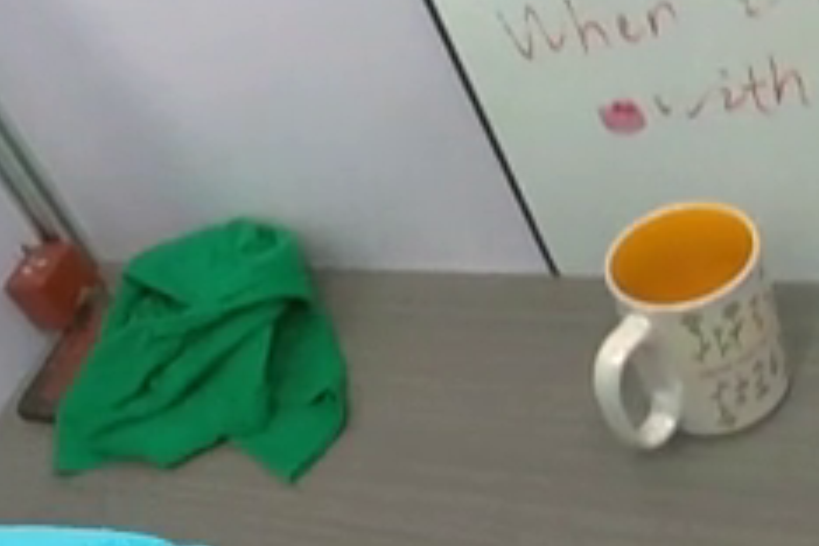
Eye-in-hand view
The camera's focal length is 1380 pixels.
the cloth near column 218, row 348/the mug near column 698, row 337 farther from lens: The cloth
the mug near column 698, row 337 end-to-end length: 0.135 metres
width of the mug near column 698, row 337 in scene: 0.095 metres
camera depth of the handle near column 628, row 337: 0.777 metres
